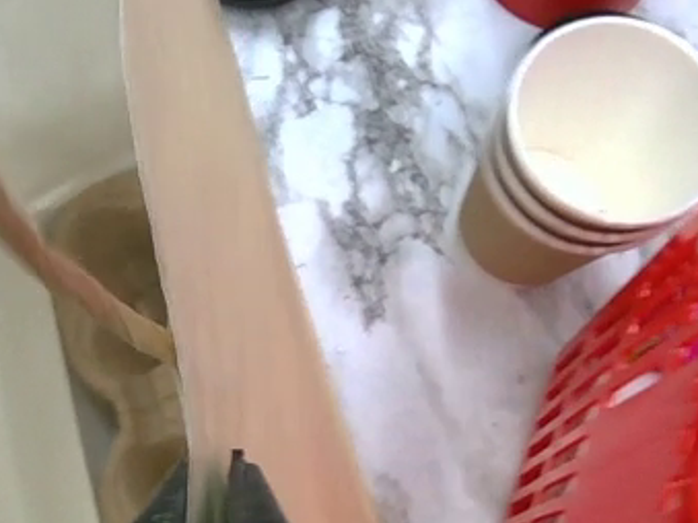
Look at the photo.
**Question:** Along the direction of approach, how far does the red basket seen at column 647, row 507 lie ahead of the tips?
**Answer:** 3.3 cm more.

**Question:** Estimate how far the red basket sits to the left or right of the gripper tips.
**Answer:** It comes to 11.5 cm right.

